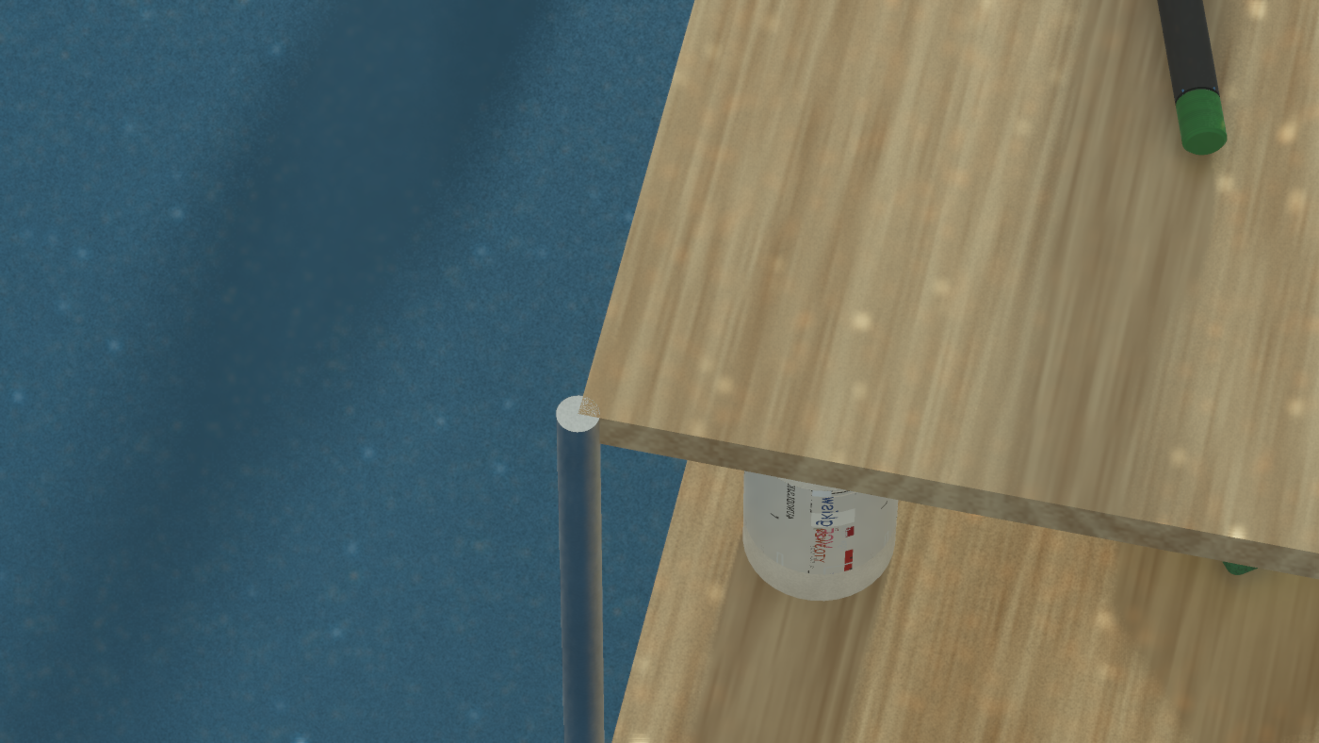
Relative to the camera, the spot at pixel <79, 81> sits at a depth of 2.17 meters.
The segment joining the spot at pixel <773, 665> and the spot at pixel <1225, 529> has a length of 0.27 meters.
Looking through the camera, the spot at pixel <1225, 529> is about 1.51 meters away.
Seen from the camera, the spot at pixel <1236, 552> lies at a depth of 1.52 meters.
